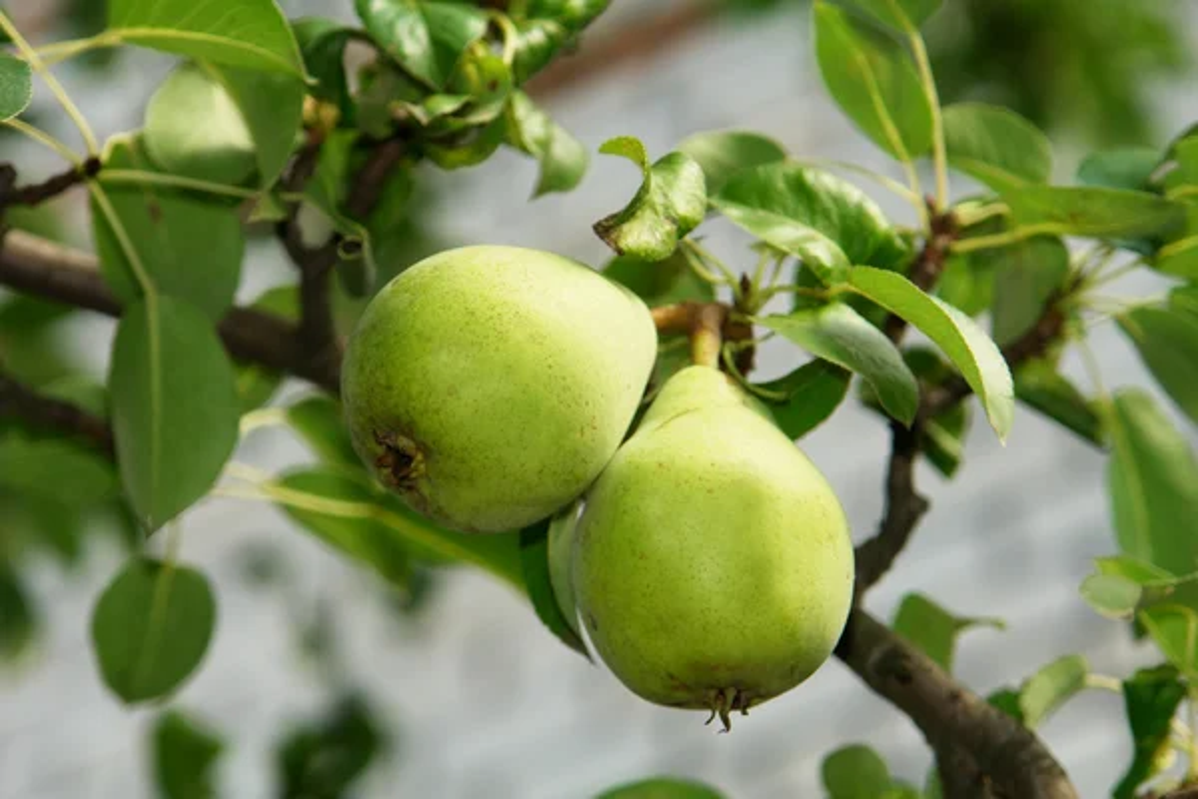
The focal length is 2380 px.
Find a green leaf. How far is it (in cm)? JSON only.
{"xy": [386, 514], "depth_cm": 66.2}
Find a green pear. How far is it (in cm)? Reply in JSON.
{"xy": [713, 554], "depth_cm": 44.9}
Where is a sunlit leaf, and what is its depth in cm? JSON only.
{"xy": [152, 628], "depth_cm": 66.7}
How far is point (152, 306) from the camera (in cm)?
56.3
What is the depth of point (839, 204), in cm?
52.6
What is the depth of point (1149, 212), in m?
0.530
